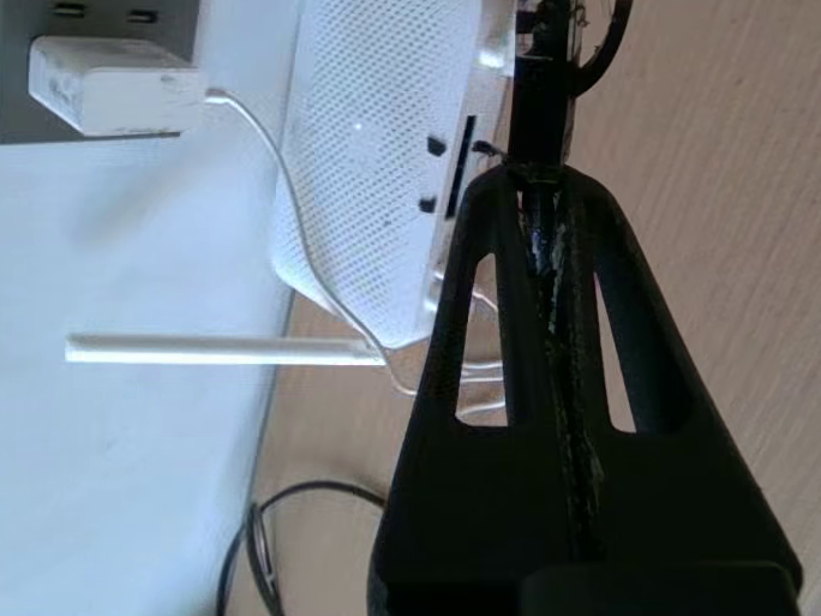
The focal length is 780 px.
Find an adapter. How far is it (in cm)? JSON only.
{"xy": [113, 88], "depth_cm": 30.7}
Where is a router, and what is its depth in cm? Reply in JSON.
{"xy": [378, 132], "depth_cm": 39.3}
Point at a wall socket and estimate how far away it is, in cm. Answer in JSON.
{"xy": [61, 0], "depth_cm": 31.9}
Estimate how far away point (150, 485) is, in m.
0.51
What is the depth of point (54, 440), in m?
0.43
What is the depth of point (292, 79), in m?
0.42
